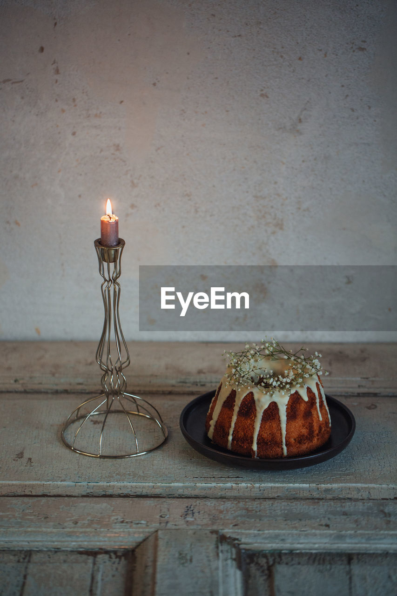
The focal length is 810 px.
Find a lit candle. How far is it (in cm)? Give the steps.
Location: (109, 227)
Edges: (108, 198), (110, 246)
Apparent size = √((110 - 108)² + (246 - 198)²) = 48 px
Actual size ≈ 5.7 cm
Distance = focal length · actual size / apparent size = 810 · 5.7 / 48 = 96.2 cm
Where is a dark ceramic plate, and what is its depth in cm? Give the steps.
Location: (286, 463)
Edges: (183, 434), (350, 440)
Apparent size = √((350 - 183)² + (440 - 434)²) = 167 px
Actual size ≈ 21.0 cm
Distance = focal length · actual size / apparent size = 810 · 21.0 / 167 = 101.9 cm
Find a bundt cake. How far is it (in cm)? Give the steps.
Location: (270, 402)
Edges: (205, 424), (321, 386)
Apparent size = √((321 - 205)² + (424 - 386)²) = 122 px
Actual size ≈ 14.8 cm
Distance = focal length · actual size / apparent size = 810 · 14.8 / 122 = 98.3 cm
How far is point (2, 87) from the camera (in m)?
1.236
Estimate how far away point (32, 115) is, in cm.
124.8
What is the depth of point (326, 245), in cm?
132.2
